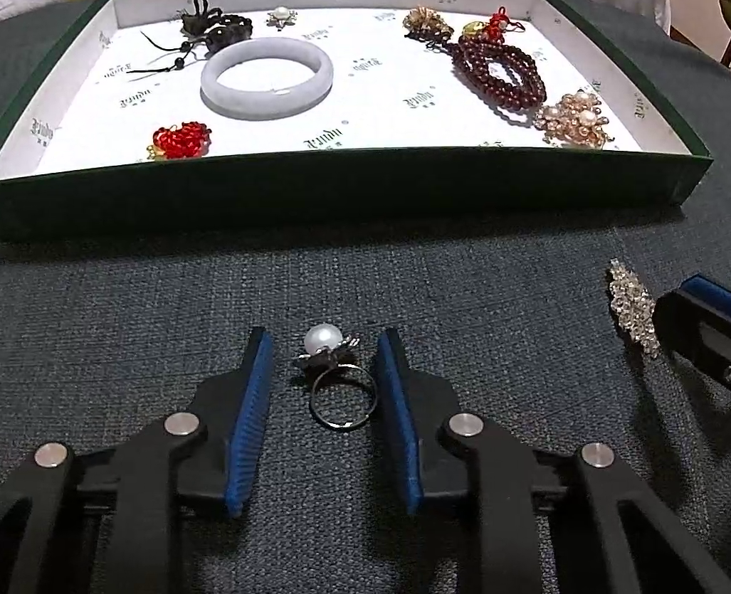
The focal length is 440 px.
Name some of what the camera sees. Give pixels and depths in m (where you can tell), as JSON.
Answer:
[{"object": "shallow green tray", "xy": [327, 191], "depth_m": 0.140}, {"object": "pale bangle", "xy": [265, 77]}, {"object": "black knotted cord", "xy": [213, 24]}, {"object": "pearl ring", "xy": [327, 365]}]

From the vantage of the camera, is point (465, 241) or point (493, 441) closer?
point (493, 441)

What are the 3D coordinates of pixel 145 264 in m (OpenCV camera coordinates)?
(-0.077, -0.010, 0.140)

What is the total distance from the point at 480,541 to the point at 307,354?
8.1cm

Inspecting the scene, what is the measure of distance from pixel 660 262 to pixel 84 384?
0.747ft

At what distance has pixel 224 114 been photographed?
18.4 centimetres

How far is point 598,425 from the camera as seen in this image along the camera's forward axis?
0.125 m

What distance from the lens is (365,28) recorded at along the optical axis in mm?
244

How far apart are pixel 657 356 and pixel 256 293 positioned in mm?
149

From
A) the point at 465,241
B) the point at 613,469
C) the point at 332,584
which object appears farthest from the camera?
the point at 465,241

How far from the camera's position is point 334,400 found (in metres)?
0.124

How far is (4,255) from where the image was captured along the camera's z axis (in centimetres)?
13.4

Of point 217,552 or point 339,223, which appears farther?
point 339,223

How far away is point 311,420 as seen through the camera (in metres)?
0.121

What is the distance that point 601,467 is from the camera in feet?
0.226

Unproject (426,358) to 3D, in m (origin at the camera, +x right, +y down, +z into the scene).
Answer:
(0.019, 0.019, 0.134)

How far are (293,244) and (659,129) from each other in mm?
204

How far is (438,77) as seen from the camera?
0.217 metres
